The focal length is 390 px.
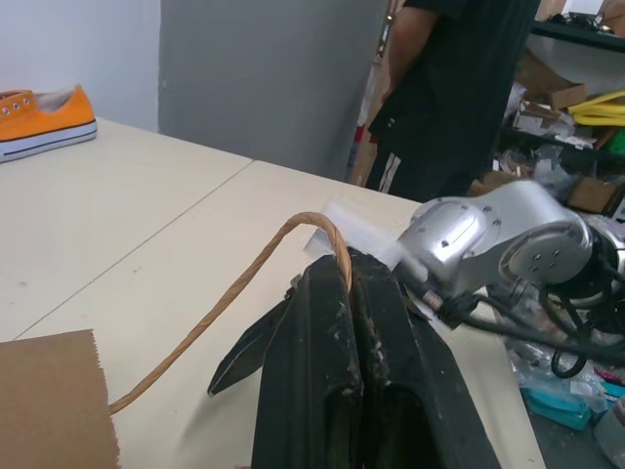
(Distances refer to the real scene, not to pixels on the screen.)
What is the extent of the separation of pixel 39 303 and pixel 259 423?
1.086 feet

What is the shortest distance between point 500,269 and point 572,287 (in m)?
0.07

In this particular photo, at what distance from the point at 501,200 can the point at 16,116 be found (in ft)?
2.05

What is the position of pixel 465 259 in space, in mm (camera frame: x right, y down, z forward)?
(92, 14, 232)

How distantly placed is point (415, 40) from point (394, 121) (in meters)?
0.19

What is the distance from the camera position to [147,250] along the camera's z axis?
0.40 m

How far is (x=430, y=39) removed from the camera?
0.89 metres

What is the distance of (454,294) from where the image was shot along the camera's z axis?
242 millimetres

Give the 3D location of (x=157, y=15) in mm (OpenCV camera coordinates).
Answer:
(-360, -522, 912)

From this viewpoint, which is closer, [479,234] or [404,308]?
[404,308]

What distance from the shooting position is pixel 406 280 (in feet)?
0.75

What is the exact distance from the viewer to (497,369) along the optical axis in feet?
1.13

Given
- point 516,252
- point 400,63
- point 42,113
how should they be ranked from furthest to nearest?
point 400,63 > point 42,113 > point 516,252

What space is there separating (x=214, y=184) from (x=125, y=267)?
239 millimetres

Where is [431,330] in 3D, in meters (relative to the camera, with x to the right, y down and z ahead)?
(0.021, 0.017, 0.068)

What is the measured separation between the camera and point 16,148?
521 millimetres

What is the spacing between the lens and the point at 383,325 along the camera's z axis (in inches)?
2.54

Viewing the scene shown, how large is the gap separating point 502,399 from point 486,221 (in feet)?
0.55

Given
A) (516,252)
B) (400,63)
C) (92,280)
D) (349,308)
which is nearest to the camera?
(349,308)

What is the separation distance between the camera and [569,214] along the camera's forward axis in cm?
23.4

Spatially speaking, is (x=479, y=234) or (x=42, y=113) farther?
(x=42, y=113)

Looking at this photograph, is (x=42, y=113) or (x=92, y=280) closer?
(x=92, y=280)

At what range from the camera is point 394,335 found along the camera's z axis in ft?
0.21
